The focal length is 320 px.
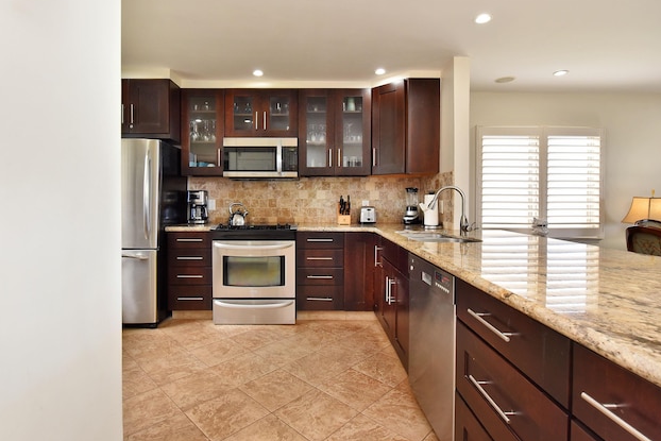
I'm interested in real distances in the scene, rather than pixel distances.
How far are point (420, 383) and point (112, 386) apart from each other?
4.54ft

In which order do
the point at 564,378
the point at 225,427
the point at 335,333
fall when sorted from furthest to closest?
1. the point at 335,333
2. the point at 225,427
3. the point at 564,378

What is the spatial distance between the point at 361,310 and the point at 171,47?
286 centimetres

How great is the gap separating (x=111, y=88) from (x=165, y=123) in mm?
2272

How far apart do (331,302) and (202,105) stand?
2.40 m

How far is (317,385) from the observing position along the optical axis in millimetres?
2006

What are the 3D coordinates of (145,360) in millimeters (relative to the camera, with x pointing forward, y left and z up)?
(2323, 1340, -1015)

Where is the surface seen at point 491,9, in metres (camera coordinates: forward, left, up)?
(2.09, -1.06, 1.39)

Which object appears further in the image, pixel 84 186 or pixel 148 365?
pixel 148 365

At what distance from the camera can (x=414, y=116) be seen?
3091 mm

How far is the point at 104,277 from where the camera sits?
40.6 inches

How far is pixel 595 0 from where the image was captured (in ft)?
6.56

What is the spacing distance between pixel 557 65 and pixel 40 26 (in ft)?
12.1

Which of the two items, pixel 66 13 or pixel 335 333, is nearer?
pixel 66 13

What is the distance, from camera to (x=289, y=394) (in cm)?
191

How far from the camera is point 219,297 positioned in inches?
120

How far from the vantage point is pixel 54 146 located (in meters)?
0.82

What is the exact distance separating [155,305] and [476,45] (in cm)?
355

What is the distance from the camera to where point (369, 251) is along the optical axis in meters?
3.11

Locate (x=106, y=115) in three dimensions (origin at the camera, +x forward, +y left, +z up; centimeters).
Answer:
(104, 72, 34)

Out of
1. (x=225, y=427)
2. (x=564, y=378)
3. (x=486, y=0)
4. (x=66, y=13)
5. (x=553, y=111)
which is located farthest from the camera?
(x=553, y=111)

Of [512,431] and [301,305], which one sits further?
[301,305]

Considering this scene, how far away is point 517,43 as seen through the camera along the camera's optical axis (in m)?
2.54
